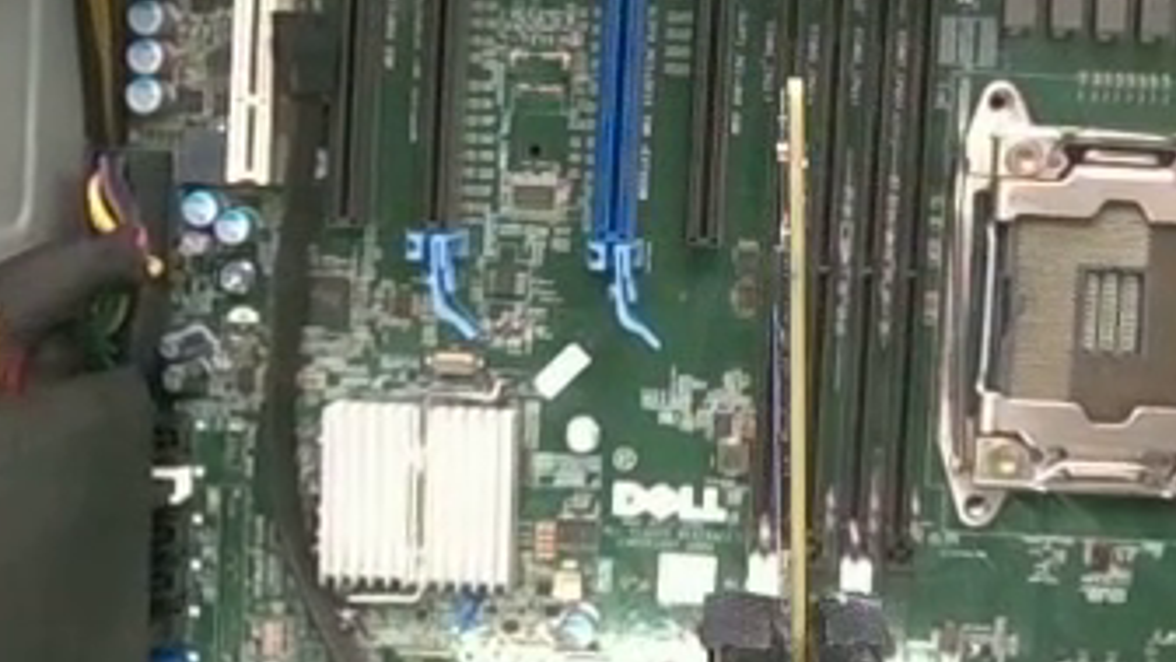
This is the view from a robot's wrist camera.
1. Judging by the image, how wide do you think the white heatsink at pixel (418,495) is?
4.4 centimeters
